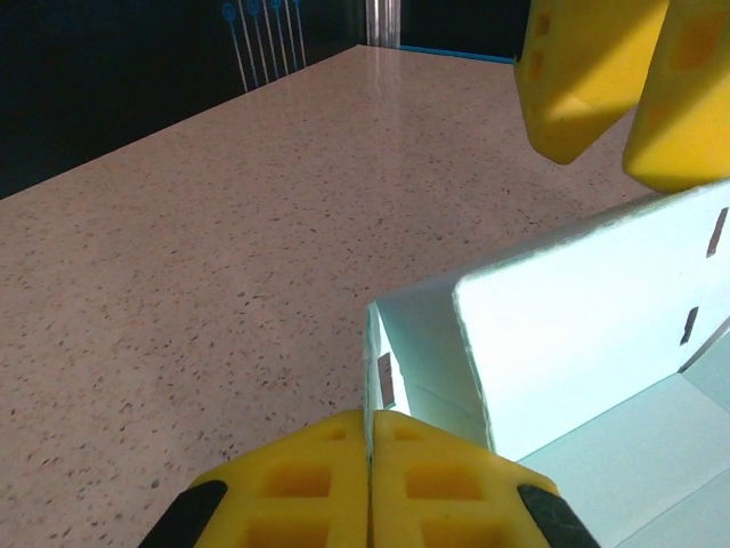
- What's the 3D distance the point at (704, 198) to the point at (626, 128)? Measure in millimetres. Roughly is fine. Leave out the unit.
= 374
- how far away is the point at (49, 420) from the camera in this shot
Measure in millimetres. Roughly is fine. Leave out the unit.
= 199
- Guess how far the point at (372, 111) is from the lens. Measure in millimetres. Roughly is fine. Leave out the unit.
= 471
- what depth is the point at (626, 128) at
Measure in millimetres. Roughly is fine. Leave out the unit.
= 415
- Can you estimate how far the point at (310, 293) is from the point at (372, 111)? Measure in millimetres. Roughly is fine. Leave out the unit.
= 285
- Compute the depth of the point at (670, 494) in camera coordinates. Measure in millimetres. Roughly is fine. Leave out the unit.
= 166
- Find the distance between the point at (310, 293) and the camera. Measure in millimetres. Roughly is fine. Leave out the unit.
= 257
